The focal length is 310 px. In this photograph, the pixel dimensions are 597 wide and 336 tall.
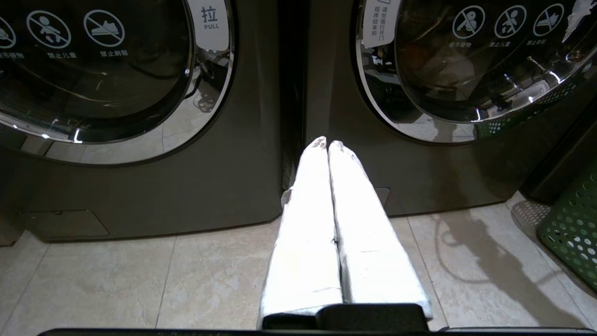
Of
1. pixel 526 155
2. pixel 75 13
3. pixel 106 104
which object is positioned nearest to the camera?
pixel 75 13

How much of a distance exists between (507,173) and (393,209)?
1.063 ft

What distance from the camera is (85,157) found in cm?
61.9

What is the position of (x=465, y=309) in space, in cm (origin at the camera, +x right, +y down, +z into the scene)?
(40.0, 34.0, 73.8)

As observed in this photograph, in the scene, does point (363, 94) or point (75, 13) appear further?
point (363, 94)

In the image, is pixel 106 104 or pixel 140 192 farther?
pixel 140 192

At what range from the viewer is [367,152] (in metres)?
0.722

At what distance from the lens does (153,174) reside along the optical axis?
0.687m

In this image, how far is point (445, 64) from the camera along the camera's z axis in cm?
58.7

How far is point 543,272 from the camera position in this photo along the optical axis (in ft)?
2.646

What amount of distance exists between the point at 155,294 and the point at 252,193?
13.56 inches

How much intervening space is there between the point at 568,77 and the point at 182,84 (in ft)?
2.504

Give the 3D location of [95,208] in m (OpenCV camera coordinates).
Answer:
(-0.491, 0.097, 0.741)

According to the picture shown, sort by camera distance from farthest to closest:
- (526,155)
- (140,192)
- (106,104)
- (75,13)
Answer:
1. (526,155)
2. (140,192)
3. (106,104)
4. (75,13)

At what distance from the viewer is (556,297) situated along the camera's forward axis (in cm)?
76.0

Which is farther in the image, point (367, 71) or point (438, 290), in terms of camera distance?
point (438, 290)

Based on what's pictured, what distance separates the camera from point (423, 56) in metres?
0.567

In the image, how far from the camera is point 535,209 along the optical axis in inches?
37.34

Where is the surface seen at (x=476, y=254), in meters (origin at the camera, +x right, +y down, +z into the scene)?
(0.486, 0.236, 0.843)

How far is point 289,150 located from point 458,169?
1.437ft

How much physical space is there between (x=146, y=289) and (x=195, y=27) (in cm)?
63.3

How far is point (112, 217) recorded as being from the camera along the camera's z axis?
0.769m

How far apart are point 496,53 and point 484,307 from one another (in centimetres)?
58.1
